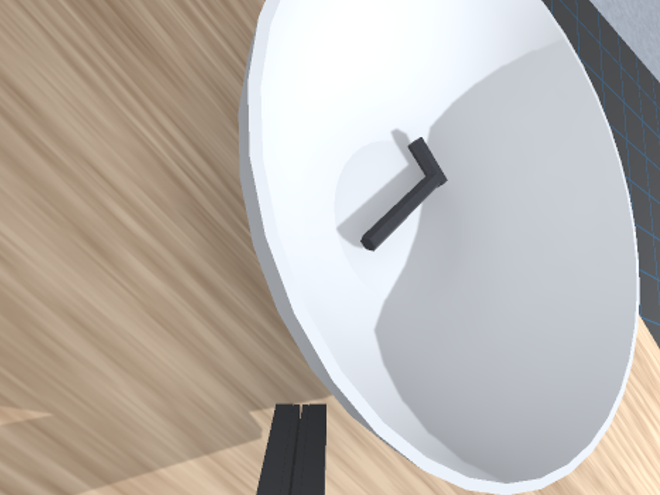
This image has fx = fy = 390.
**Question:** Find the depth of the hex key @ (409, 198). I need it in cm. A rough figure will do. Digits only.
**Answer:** 18

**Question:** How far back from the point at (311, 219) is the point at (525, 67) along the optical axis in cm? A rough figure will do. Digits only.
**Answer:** 4

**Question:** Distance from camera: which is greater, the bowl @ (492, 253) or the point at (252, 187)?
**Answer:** bowl @ (492, 253)

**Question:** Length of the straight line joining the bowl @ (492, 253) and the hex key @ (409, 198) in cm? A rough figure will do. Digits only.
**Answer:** 7

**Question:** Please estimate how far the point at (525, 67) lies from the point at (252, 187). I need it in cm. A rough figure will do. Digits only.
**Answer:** 18

